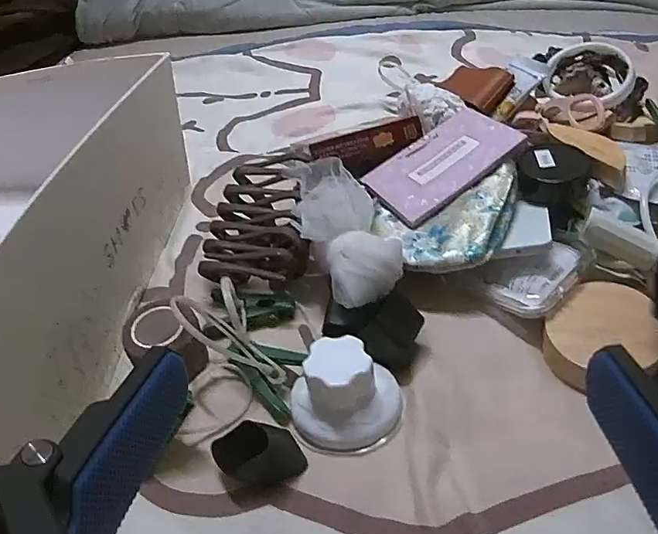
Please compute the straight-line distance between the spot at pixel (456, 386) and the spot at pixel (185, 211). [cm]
24.1 centimeters
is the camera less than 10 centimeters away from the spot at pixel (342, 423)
no
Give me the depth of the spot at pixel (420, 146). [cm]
31.4 centimeters
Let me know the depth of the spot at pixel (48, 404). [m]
0.185 meters
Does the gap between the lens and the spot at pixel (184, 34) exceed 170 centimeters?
no
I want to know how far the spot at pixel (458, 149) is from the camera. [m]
0.294 meters
